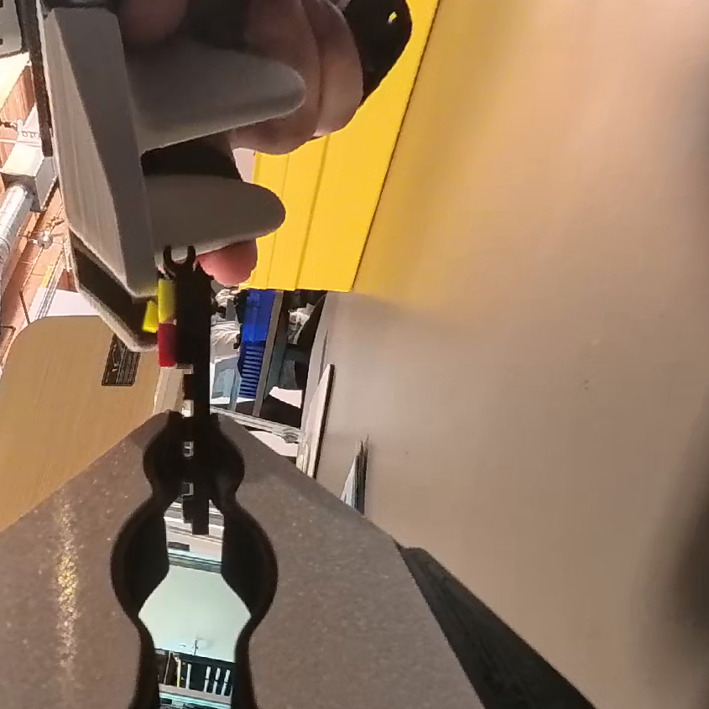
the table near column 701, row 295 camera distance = 13.3 cm
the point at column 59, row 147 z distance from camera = 14.3 cm
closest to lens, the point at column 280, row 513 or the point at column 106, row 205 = The point at column 280, row 513
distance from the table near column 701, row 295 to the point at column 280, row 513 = 8.1 cm
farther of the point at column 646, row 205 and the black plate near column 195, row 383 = The point at column 646, row 205
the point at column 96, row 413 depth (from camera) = 70.5 cm
